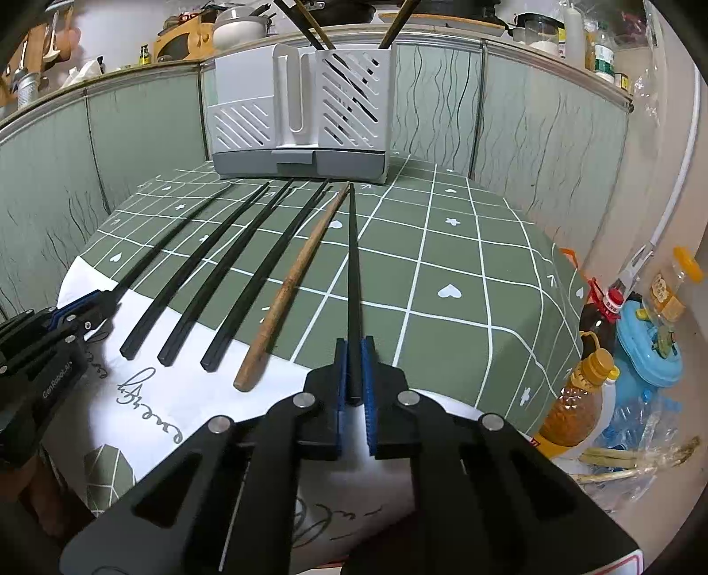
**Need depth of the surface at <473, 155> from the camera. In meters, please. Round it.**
The camera is separated from the surface at <473, 155> by 0.58 meters.

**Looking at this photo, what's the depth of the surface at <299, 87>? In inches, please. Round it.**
The surface at <299, 87> lies at roughly 10 inches from the camera.

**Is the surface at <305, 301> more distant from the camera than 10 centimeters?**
Yes.

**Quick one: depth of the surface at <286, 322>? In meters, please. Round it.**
The surface at <286, 322> is at a depth of 0.14 meters.

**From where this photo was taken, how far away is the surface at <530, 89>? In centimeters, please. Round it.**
The surface at <530, 89> is at a depth of 41 centimeters.

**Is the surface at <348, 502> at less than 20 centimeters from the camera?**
Yes.

